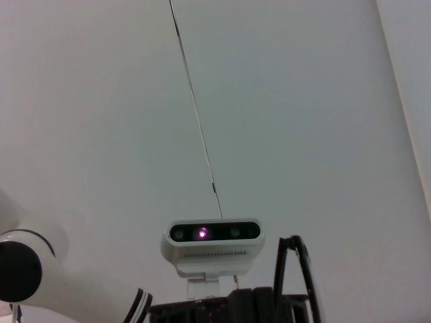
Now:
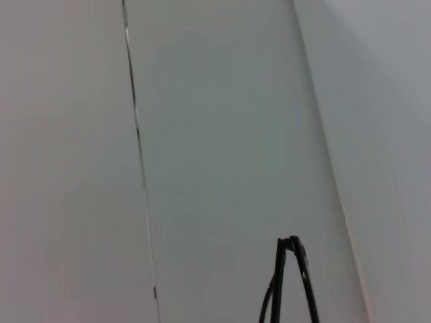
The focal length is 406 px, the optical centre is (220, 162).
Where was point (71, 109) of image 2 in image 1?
[112, 19]
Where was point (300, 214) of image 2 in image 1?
[353, 108]
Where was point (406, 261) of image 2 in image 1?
out of view
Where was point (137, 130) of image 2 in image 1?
[181, 35]
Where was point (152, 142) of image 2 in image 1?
[197, 47]
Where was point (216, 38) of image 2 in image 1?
out of view
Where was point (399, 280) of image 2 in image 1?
out of view
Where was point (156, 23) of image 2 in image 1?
out of view
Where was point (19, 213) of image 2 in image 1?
[83, 128]
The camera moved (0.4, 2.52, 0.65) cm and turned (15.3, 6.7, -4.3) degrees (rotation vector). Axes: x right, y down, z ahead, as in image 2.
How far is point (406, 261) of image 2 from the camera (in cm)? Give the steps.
Same point in image 1: out of view, so can't triangulate
Estimated depth ≈ 68.0 cm
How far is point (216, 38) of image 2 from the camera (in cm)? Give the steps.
Same point in image 1: out of view, so can't triangulate
Estimated depth ≈ 93.2 cm
